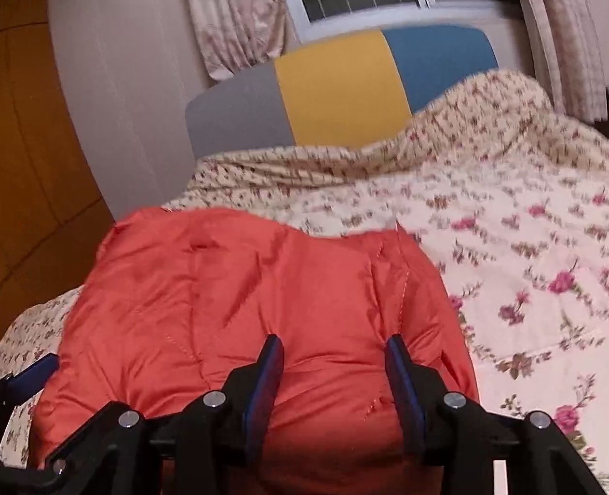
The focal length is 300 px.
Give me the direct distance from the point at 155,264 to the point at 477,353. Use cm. roughly 20.0 cm
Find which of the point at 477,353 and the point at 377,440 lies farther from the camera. the point at 477,353
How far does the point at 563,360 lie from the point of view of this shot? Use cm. roughly 11.3 cm
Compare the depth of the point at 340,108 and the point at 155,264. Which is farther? the point at 340,108
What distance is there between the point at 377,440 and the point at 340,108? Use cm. roughly 93.1 cm
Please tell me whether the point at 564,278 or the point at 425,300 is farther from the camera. the point at 564,278
